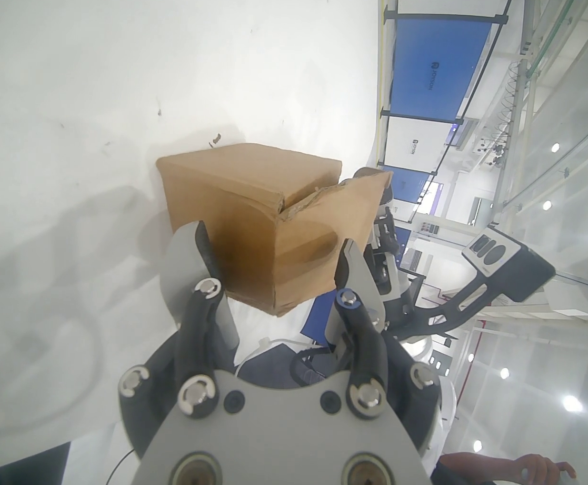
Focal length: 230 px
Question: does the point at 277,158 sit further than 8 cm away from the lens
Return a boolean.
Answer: true

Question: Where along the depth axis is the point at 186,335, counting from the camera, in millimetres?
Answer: 72 mm

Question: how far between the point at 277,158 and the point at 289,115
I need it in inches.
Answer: 4.3 in

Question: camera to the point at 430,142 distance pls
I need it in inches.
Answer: 149.9 in

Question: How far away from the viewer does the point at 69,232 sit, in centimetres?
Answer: 9.5 cm

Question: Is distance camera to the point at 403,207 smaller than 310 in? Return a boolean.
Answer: true

